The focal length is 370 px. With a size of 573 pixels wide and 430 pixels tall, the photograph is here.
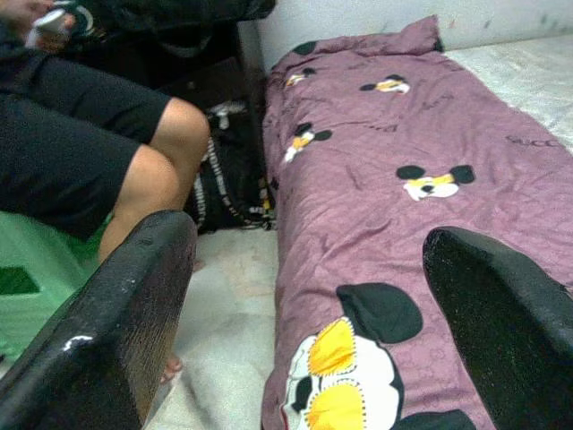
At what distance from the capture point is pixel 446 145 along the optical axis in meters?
0.722

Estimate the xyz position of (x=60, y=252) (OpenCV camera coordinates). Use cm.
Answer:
(-45.3, 7.2, 72.6)

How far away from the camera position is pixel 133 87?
2.465 ft

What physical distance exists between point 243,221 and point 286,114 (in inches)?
14.84

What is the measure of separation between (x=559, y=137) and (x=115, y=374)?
908mm

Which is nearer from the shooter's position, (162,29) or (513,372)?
(513,372)

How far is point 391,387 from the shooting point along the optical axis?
37.0cm

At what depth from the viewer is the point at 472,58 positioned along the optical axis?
45.87 inches

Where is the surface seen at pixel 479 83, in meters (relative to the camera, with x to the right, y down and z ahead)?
(0.490, -0.340, 0.933)

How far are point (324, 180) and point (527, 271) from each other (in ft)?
2.064

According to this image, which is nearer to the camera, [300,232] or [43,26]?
[300,232]

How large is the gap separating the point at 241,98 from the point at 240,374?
735 mm

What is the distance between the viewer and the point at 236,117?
108.9 cm

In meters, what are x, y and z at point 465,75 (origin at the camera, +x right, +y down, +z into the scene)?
(0.474, -0.377, 0.975)

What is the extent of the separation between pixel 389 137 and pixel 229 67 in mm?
483

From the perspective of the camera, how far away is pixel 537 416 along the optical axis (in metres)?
0.061

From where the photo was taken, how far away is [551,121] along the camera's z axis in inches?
31.03

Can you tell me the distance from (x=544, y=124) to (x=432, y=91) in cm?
25.9

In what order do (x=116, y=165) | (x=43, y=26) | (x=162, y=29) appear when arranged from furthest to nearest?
(x=162, y=29), (x=43, y=26), (x=116, y=165)

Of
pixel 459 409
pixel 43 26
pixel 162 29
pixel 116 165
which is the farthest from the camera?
pixel 162 29

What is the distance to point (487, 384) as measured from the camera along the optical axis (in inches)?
2.96

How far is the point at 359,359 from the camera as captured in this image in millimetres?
399
